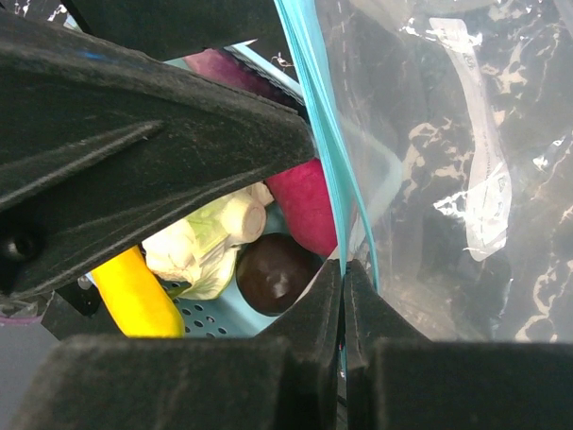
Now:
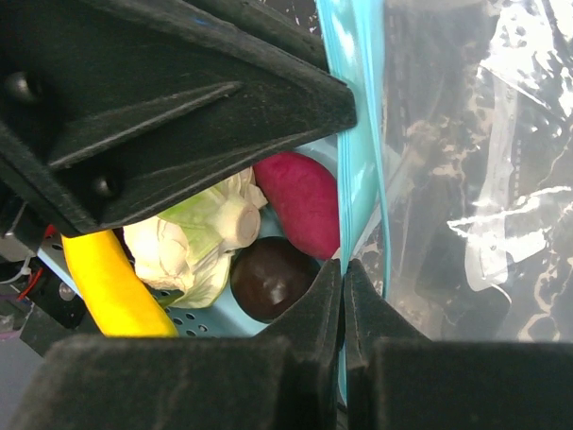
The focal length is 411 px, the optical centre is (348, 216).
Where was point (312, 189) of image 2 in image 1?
[316, 187]
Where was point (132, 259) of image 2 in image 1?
[143, 251]
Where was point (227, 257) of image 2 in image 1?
[232, 251]
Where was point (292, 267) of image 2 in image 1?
[294, 263]
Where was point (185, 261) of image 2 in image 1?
[192, 254]
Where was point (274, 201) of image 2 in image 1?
[279, 199]
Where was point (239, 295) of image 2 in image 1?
[244, 288]
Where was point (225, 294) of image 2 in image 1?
[230, 287]
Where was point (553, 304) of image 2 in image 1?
[551, 306]
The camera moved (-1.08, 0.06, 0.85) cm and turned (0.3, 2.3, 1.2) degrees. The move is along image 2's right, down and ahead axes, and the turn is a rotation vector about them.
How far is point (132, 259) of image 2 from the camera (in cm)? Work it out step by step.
In image 1: (143, 251)
Lens distortion: small
Without the rotation = (143, 251) rotated by (-0.3, -2.3, -1.2) degrees = (123, 258)
Parallax in x = 123 - 132 = -9 px, too small to triangulate
Depth by eye: about 29.9 cm
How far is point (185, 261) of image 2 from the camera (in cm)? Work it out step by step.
In image 1: (192, 254)
Lens distortion: small
Without the rotation = (192, 254) rotated by (-0.3, -2.3, -1.2) degrees = (174, 260)
Parallax in x = 174 - 185 = -11 px
Pixels from centre = 174 - 348 = -174 px
Depth = (focal length * move right - pixels from centre * move ahead) / parallax = (411 * (-1.08) - (-174) * 0.85) / (-11) = (-443.88 - (-147.9)) / (-11) = -295.98 / (-11) = 26.9 cm
